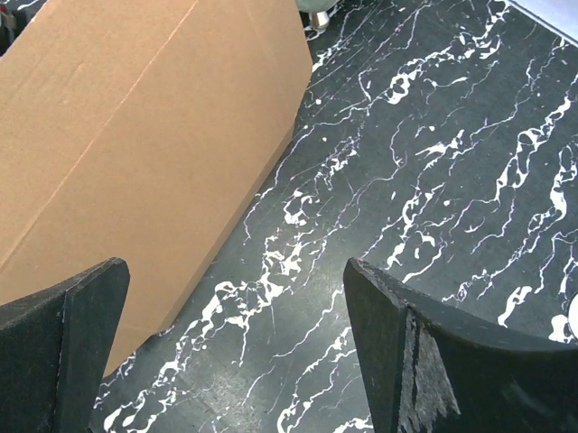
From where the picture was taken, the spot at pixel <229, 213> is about 15.8 inches away.
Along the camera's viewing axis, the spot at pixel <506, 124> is 18.8 inches out.
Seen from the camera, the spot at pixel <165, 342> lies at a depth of 16.3 inches.
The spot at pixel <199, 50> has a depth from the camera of 10.3 inches.
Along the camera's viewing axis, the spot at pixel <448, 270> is 17.3 inches out.
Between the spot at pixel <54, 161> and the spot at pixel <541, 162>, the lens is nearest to the spot at pixel <54, 161>.
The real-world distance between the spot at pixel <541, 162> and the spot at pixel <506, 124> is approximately 2.3 inches.
